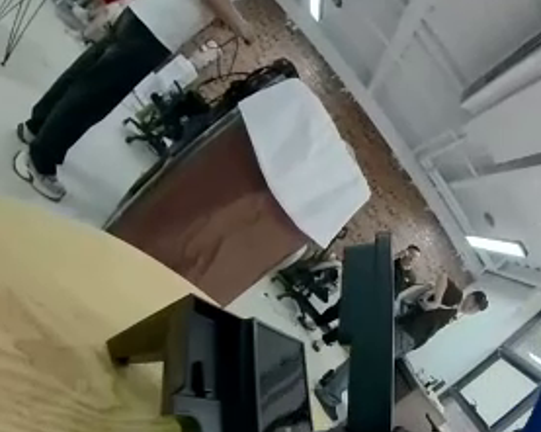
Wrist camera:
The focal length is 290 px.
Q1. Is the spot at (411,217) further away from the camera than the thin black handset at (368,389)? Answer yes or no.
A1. Yes.

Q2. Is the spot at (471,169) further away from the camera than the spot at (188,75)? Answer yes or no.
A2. No.

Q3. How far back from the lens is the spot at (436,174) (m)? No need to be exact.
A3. 3.8 metres.

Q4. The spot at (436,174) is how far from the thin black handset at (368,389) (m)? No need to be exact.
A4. 4.4 metres.

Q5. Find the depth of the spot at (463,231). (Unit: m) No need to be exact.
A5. 3.9 metres.

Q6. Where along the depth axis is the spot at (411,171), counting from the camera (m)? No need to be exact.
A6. 4.1 metres.

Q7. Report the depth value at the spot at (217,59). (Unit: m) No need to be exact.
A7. 4.3 metres.

